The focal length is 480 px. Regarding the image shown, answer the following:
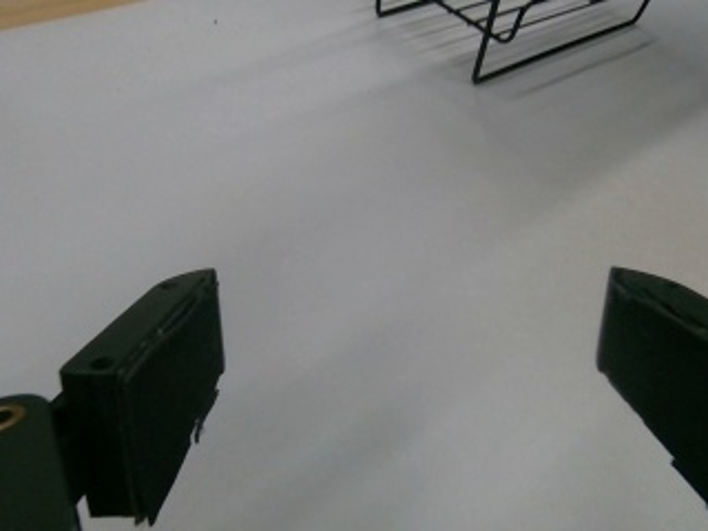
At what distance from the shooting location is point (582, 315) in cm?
20.5

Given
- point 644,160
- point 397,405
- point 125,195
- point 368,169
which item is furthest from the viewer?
point 644,160

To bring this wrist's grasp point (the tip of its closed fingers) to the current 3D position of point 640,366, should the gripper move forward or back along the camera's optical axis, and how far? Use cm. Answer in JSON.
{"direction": "back", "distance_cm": 3.3}

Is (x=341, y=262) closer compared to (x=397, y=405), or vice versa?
(x=397, y=405)

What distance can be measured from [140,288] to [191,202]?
5.2cm

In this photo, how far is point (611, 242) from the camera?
23.4cm

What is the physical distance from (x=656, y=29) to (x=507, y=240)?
301mm

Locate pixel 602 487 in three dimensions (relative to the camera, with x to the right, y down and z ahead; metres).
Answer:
(0.084, 0.075, 0.161)

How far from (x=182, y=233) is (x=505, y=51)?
267 mm

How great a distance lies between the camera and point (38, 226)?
0.693ft

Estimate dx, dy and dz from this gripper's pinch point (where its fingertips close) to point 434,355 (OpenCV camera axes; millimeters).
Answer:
(20, 29, 75)

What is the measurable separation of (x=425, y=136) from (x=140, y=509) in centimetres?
24.6

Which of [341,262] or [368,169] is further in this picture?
[368,169]

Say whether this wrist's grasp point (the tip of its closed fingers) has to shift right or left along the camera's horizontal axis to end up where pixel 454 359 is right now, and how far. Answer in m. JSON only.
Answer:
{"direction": "right", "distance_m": 0.028}

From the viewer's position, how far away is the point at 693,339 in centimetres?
7.0

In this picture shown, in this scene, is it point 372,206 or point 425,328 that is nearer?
point 425,328

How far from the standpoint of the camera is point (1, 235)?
207 millimetres

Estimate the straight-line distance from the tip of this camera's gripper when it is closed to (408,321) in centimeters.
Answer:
8.7

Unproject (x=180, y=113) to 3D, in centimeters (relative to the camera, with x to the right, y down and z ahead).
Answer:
(-9.8, -8.5, 26.9)

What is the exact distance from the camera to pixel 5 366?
0.562ft

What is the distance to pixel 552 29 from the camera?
37.5 cm

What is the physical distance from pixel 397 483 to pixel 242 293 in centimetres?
9.5

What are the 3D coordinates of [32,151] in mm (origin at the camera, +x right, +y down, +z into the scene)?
(-162, -58, 241)

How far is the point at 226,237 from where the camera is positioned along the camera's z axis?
0.709 ft

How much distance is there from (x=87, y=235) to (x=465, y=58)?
0.874ft

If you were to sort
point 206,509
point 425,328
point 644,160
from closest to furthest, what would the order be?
1. point 206,509
2. point 425,328
3. point 644,160

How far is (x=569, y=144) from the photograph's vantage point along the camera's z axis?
282 millimetres
